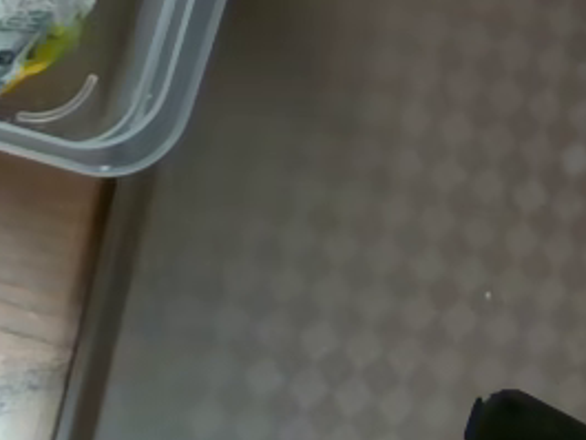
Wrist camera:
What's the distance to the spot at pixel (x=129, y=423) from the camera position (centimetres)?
25.1
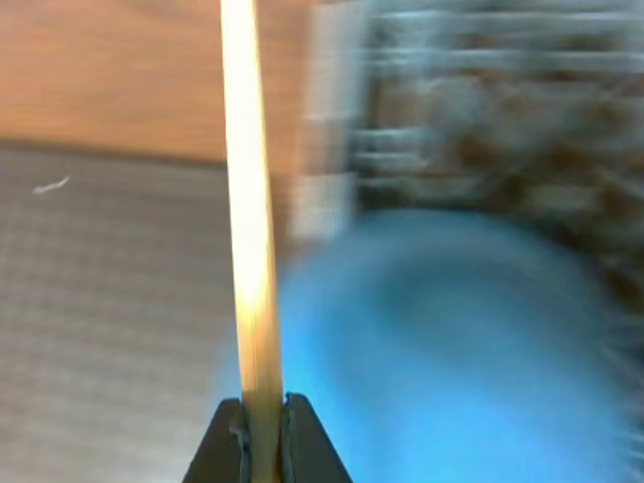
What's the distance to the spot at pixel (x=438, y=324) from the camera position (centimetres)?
20.5
